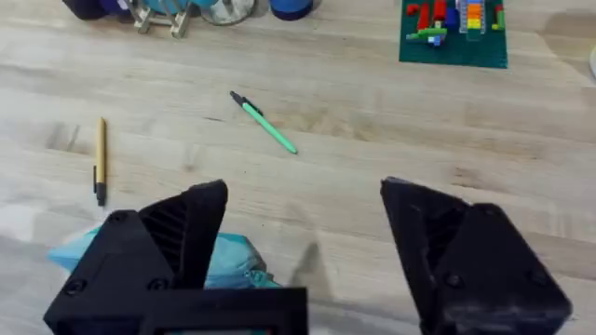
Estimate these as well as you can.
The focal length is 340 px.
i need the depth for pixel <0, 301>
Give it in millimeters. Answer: It's roughly 446 mm from the lens.
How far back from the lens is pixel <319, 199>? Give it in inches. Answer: The depth is 18.1 in.
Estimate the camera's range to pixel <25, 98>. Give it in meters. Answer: Somewhere near 0.567 m.
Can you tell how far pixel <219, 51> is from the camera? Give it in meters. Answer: 0.568 m or so.
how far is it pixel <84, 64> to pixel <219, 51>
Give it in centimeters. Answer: Best guess: 23.6 cm.
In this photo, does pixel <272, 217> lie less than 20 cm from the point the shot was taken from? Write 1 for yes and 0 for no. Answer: 0
